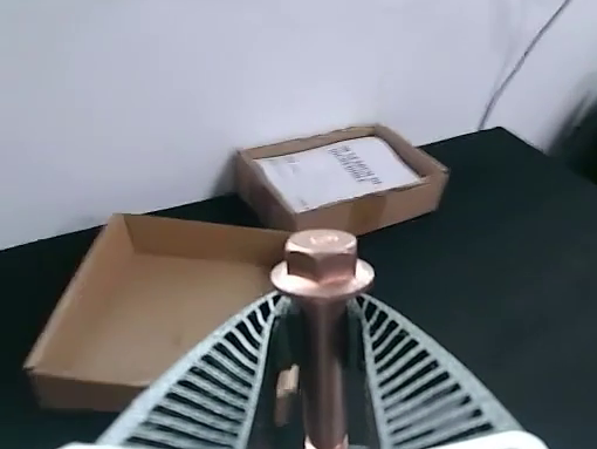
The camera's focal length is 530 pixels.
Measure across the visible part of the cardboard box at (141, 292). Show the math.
True span ≈ 17.3 cm
Edges: (32, 381), (225, 225)
Span in pixels = √((225 - 32)² + (381 - 225)²) = 248 px
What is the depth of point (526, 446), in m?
0.076
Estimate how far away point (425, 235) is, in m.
0.538
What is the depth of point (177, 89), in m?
0.459
